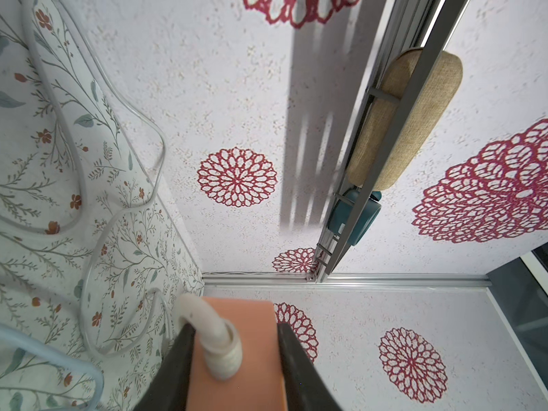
Distance of the point at (90, 292) from the lens?
[A] 9.4 inches
[B] 6.6 inches
[C] 4.6 inches
[D] 3.2 inches
Answer:
A
Can you estimate how far the point at (128, 57) is from the point at (345, 385)?
[A] 19.9 inches
[B] 34.4 inches
Answer:
B
Of the point at (24, 309) and the point at (269, 213), which lies nearer to the camera?
[A] the point at (24, 309)
[B] the point at (269, 213)
Answer:
A
